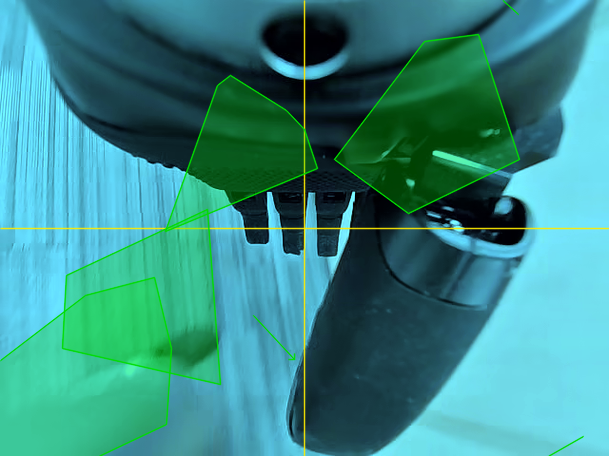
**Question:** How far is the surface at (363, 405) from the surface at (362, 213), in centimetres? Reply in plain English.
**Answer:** The 3D distance between the surface at (363, 405) and the surface at (362, 213) comes to 5 cm.

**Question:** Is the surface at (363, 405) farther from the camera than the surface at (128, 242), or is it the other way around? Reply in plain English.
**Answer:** Looking at the surface at (363, 405) and the surface at (128, 242), the one further back is the surface at (128, 242).

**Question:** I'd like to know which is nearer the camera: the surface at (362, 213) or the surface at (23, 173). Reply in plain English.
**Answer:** For the surface at (362, 213) versus the surface at (23, 173), closer to the camera is the surface at (362, 213).

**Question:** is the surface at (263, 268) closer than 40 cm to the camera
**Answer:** No

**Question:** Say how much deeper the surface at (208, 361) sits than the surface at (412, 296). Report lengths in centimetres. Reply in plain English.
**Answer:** The camera's distance to the surface at (208, 361) is greater than its distance to the surface at (412, 296) by 49 cm.

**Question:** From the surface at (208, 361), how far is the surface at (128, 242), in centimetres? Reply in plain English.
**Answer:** The surface at (208, 361) and the surface at (128, 242) sit about 27 cm from each other.

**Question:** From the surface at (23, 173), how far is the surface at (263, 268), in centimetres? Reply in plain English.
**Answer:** The 3D distance between the surface at (23, 173) and the surface at (263, 268) comes to 44 cm.

